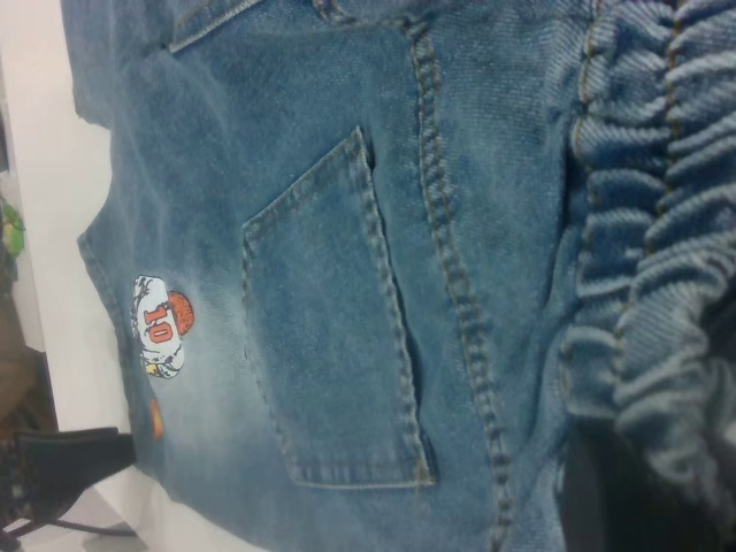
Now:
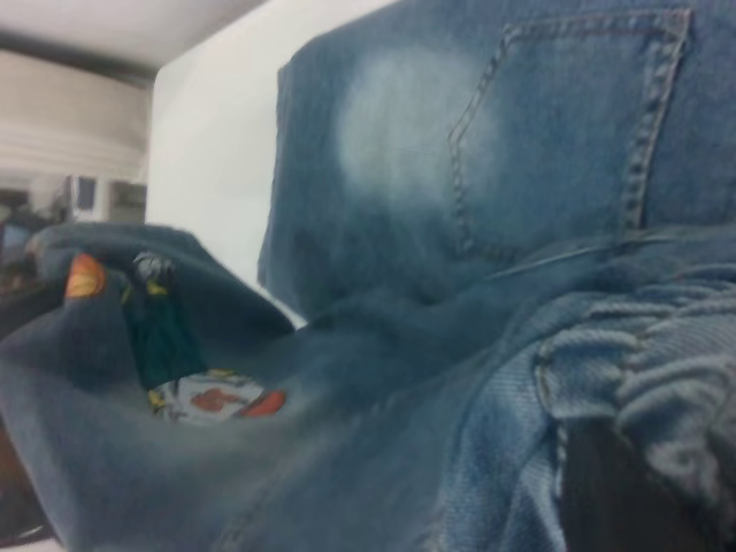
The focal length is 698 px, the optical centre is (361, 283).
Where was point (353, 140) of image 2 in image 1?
out of view
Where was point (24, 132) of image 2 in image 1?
out of view
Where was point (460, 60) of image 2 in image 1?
out of view
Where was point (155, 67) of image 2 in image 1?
out of view
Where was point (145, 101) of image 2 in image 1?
out of view
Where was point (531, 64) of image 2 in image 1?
out of view
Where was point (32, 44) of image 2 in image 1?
out of view
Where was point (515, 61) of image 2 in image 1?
out of view
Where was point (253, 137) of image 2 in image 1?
out of view
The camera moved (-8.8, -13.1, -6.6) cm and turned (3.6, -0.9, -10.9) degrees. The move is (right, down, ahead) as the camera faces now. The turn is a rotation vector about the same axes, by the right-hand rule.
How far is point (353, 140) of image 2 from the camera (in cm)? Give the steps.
In image 1: out of view, so can't triangulate
Depth ≈ 47.9 cm
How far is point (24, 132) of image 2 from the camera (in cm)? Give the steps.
In image 1: out of view, so can't triangulate
Depth ≈ 93.6 cm
